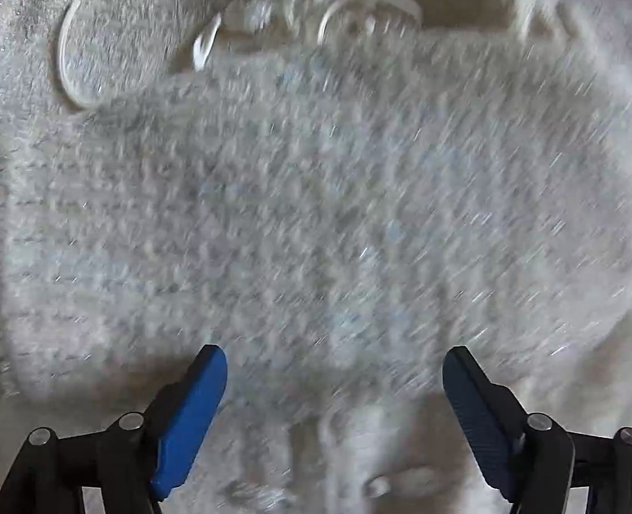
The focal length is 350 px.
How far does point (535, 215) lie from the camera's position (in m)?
0.101

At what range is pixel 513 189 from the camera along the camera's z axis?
0.099m

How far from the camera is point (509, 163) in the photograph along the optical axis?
0.097m

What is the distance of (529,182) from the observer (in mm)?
99

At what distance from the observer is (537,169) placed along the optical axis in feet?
0.323

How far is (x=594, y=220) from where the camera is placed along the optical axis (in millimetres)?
103

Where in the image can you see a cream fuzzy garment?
[325,190]

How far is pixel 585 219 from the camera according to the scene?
0.103 metres

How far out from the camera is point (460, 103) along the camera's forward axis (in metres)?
0.094
